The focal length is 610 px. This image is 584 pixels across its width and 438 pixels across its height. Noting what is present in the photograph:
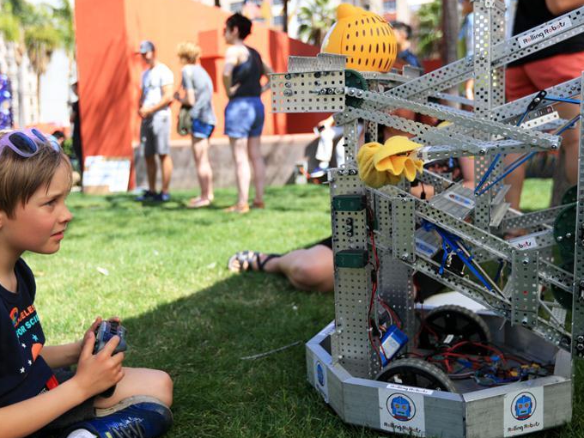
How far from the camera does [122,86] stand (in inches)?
436

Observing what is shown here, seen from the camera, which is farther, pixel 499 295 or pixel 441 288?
pixel 441 288

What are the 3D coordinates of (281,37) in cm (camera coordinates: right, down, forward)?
(-30, -498, 1684)

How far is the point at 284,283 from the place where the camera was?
3.91 meters

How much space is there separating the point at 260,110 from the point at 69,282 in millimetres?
3648

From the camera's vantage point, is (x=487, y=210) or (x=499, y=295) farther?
(x=487, y=210)

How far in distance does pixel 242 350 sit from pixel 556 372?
1326mm

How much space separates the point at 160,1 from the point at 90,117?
2.62m

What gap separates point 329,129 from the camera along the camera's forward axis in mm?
10667

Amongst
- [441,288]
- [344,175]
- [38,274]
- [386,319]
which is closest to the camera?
[344,175]

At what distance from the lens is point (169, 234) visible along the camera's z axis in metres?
5.83

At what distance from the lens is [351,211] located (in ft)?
6.84

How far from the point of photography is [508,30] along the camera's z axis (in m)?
4.25

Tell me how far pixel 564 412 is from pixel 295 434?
855 millimetres

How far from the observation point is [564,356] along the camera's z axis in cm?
211

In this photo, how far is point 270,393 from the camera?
2.35 meters

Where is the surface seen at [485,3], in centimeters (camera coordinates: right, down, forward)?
(68, -75, 220)

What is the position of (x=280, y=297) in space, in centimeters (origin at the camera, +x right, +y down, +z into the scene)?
(-7, 46, 361)

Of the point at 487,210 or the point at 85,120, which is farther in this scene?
the point at 85,120

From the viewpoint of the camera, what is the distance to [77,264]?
15.2ft

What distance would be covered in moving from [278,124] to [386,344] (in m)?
15.2

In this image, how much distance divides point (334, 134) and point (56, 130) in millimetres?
11027

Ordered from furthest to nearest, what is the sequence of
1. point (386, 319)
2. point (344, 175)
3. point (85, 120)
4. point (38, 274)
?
point (85, 120) > point (38, 274) > point (386, 319) > point (344, 175)
